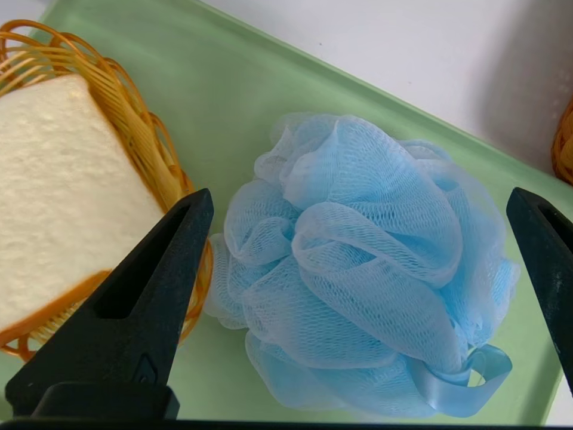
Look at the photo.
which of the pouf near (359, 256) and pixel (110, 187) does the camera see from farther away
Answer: Pixel (110, 187), by depth.
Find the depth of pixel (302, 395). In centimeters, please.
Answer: Looks like 16.6 cm.
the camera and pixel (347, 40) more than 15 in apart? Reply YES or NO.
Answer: NO
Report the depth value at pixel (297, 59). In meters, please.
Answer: Looks like 0.254 m.
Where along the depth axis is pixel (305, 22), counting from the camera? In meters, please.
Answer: Roughly 0.266 m from the viewpoint.
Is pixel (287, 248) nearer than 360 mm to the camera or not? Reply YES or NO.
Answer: YES
